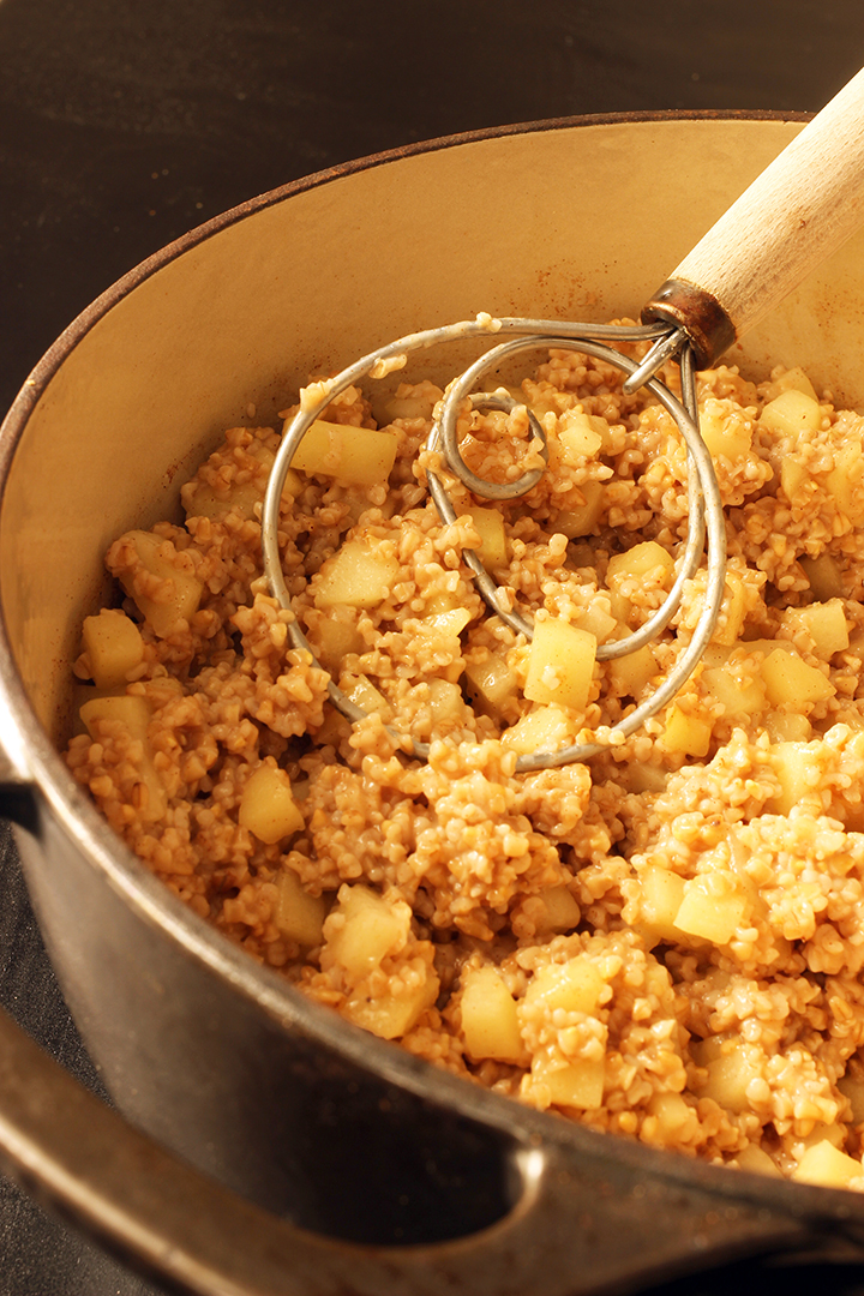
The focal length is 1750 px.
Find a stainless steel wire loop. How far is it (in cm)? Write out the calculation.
Pixel: (487, 490)
Opposite edges: (321, 385), (720, 587)
Size in pixels = sqrt((720 - 321)**2 + (587 - 385)**2) = 447 px
True size ~ 7.8 cm
Distance = focal length * true size / size in pixels = 1750 * 7.8 / 447 = 30.5 cm
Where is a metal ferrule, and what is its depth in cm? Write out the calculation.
Pixel: (694, 318)
Opposite edges: (658, 289), (727, 349)
Size in pixels = sqrt((727 - 658)**2 + (349 - 289)**2) = 91 px
True size ~ 1.6 cm
Distance = focal length * true size / size in pixels = 1750 * 1.6 / 91 = 30.8 cm
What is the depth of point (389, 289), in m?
0.326
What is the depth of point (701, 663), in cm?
30.8
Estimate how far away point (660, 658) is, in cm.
30.9
